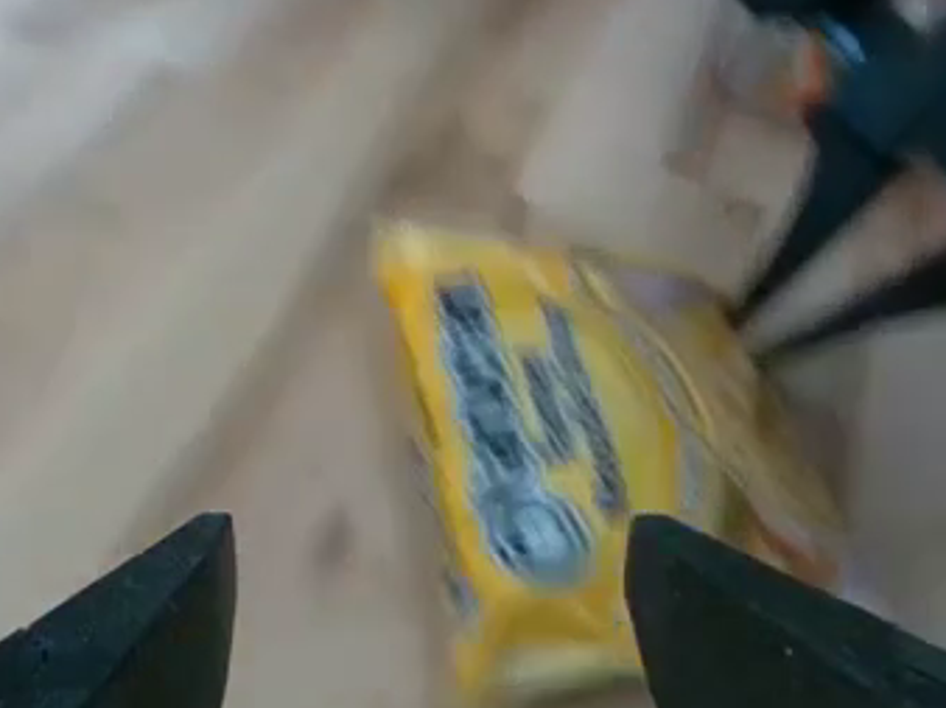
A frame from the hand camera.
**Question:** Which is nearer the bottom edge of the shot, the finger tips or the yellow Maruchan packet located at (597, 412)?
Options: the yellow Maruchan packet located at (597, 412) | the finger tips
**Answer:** the finger tips

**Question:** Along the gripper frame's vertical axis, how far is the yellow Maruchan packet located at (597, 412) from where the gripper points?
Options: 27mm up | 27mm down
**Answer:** 27mm down

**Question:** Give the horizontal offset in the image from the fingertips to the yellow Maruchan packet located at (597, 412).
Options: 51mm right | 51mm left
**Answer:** 51mm right

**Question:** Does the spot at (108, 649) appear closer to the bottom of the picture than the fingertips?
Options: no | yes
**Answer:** yes

